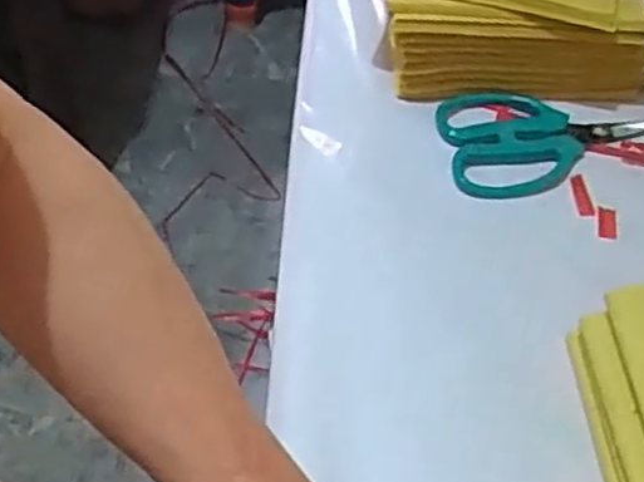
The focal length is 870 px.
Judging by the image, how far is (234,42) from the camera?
202.7cm

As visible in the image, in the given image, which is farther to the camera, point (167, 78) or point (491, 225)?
point (167, 78)

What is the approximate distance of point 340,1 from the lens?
0.65 metres

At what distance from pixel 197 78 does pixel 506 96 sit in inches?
56.56

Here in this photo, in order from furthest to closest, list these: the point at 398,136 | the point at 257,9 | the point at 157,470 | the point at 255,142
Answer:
1. the point at 257,9
2. the point at 255,142
3. the point at 398,136
4. the point at 157,470

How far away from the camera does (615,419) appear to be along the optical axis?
0.40 metres

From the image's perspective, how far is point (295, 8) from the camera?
2023 millimetres

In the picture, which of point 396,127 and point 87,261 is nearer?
point 87,261

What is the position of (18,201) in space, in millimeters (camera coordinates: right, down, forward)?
(-107, -14, 307)

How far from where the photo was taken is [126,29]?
2025 millimetres

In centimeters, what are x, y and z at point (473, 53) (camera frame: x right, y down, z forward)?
(9.6, -11.8, 55.4)

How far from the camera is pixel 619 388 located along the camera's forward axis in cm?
40.8

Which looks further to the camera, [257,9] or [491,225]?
[257,9]

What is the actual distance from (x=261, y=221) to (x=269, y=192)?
73 millimetres

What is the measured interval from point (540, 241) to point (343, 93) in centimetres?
17.6

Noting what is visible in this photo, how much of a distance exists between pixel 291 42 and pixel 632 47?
4.960 ft

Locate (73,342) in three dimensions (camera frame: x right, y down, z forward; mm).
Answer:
(-89, 36, 312)

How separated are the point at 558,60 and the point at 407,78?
9.6 cm

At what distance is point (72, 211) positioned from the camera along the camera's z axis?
0.32 m

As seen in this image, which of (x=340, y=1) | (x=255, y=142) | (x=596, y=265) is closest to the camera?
(x=596, y=265)

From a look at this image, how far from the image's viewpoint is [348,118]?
1.885 ft

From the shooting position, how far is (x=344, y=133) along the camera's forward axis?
566 mm

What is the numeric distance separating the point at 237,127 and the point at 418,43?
4.300ft
